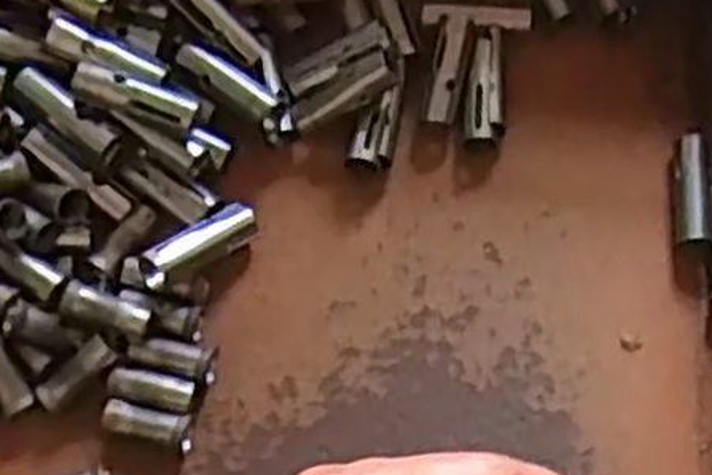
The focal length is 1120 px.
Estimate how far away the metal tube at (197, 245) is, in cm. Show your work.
Opposite edges: (141, 277), (255, 214)
Actual size ≈ 3.9 cm
Size in the image = √((255 - 141)² + (277 - 214)²) = 130 px
Distance from the camera = focal length × actual size / size in the image = 1120 × 3.9 / 130 = 33.6 cm
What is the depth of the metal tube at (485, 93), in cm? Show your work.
Opposite edges: (483, 28), (483, 145)
Actual size ≈ 3.8 cm
Size in the image = 145 - 28 = 117 px
Distance from the camera = focal length × actual size / size in the image = 1120 × 3.8 / 117 = 36.4 cm
